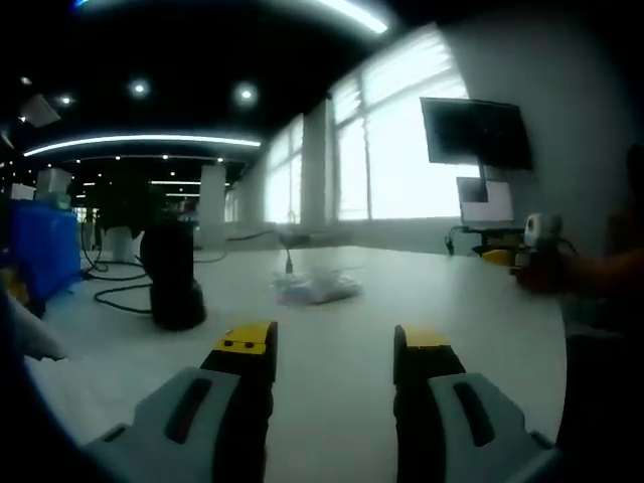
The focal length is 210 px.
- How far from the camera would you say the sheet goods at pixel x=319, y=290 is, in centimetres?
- approx. 38.4 centimetres
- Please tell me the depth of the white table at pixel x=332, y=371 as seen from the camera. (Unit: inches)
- approx. 7.1 inches
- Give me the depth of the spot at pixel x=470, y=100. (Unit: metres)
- approx. 0.747 metres
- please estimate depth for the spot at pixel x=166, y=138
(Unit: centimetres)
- approx. 255.2 centimetres
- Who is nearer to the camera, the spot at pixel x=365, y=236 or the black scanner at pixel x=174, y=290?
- the black scanner at pixel x=174, y=290
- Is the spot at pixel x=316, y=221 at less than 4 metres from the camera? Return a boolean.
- true
